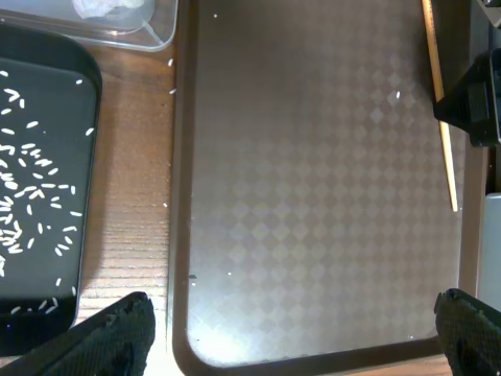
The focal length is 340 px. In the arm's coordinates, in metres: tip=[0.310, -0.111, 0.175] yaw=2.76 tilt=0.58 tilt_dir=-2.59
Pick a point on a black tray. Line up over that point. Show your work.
Black tray: pixel (45, 63)
Where the gripper would land: (206, 230)
Offset right in the picture ~ -0.107 m
Offset up in the picture ~ 0.114 m
Picture right, in the arm's axes = (cos(yaw), sin(yaw)) = (cos(2.76), sin(2.76)) = (-0.928, 0.372)
Picture up, in the arm's axes = (-sin(yaw), cos(yaw)) = (-0.372, -0.928)
Move = offset right * picture right + offset up * picture up = -0.107 * (-0.928, 0.372) + 0.114 * (-0.372, -0.928) = (0.057, -0.146) m
Target = tip + move = (0.310, -0.111) + (0.057, -0.146) = (0.367, -0.257) m
Length of the move = sqrt(0.057**2 + (-0.146)**2) = 0.157 m
Lined up to begin with (within 0.02 m)? 0.157 >= 0.02, so no
